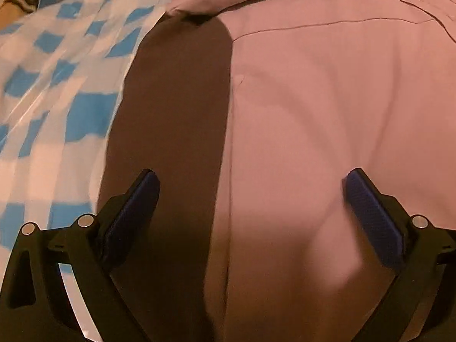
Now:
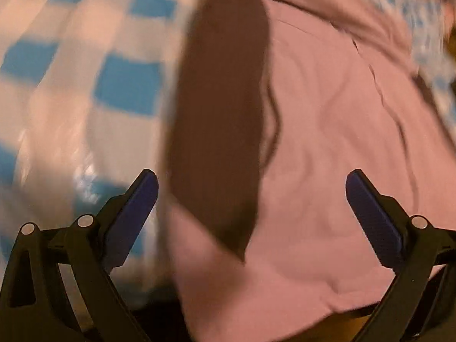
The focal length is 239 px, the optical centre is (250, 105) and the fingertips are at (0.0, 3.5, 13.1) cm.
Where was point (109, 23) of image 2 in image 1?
[51, 165]
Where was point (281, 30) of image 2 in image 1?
[248, 52]
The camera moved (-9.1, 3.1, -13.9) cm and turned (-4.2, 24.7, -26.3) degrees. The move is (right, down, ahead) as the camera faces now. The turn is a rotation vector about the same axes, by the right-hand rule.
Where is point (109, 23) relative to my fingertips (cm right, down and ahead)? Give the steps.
Match in image 1: (51, 165)
Lens distortion: too large to triangulate
Estimated depth ~ 20.4 cm
Right of the camera ~ -14.6 cm
Down from the camera ~ -8.4 cm
From the fingertips = (right, down, depth) - fingertips = (-14.6, -8.4, 20.4) - (0.0, 3.5, 13.1) = (-14.6, -11.9, 7.3) cm
Would closing now pinch that exact spot? no
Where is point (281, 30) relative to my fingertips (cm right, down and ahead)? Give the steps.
Match in image 1: (248, 52)
Lens distortion: small
Corrected for the turn = (248, 52) rotated by (4.2, -24.7, 26.3) degrees = (173, 9)
Parallax in x = 173 - 281 = -108 px
Pixels from centre = 173 - 250 = -77 px
Depth = (focal length * move right - pixels from centre * move ahead) / parallax = (239 * (-9.1) - (-77) * (-13.9)) / (-108) = (-2174.9 - 1070.3) / (-108) = -3245.2 / (-108) = 30.0 cm
Right of the camera ~ 4.0 cm
Down from the camera ~ -9.7 cm
From the fingertips = (right, down, depth) - fingertips = (4.0, -9.7, 30.0) - (0.0, 3.5, 13.1) = (4.0, -13.2, 16.9) cm
Would closing now pinch that exact spot? no
